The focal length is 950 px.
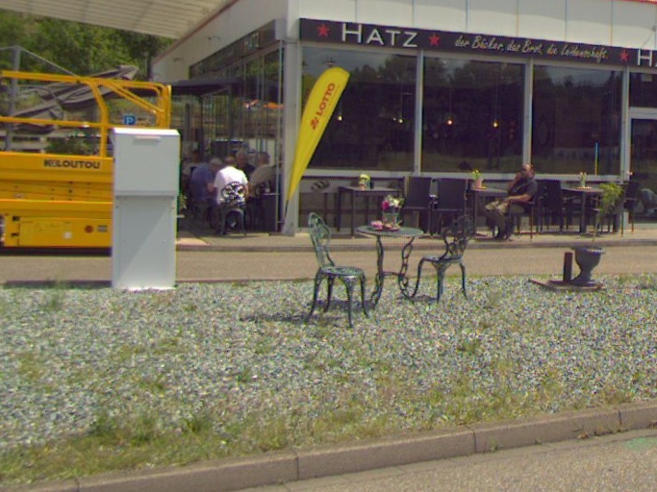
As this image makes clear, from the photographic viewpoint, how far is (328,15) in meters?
15.7

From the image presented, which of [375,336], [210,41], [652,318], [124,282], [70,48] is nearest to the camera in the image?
[375,336]

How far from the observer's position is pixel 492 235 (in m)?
15.4

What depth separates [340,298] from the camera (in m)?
8.65

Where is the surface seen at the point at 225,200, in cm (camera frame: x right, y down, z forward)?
(-153, -70, 1538)

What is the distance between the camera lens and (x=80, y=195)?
41.7 feet

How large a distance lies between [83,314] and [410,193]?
8819mm

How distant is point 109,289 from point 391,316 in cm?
274

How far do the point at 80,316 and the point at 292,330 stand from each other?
1.62m

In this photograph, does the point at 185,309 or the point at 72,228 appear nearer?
the point at 185,309

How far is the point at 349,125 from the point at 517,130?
2630 centimetres

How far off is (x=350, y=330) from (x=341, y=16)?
929cm

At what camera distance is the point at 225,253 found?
43.8 feet

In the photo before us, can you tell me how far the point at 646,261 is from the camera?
42.4ft

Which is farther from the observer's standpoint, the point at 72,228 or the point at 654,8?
the point at 654,8

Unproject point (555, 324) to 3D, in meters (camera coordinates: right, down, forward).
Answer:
(1.89, 0.64, 7.78)

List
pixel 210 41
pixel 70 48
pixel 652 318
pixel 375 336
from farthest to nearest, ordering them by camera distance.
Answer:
pixel 70 48 → pixel 210 41 → pixel 652 318 → pixel 375 336

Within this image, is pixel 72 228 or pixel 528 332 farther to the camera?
pixel 72 228

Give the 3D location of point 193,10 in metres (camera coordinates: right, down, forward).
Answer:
(-3.59, -6.27, 26.90)

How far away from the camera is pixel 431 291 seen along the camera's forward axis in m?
9.04

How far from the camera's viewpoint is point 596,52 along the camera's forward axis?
1687cm

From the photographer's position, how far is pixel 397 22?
1603cm

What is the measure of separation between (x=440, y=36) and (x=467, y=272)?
6.92m
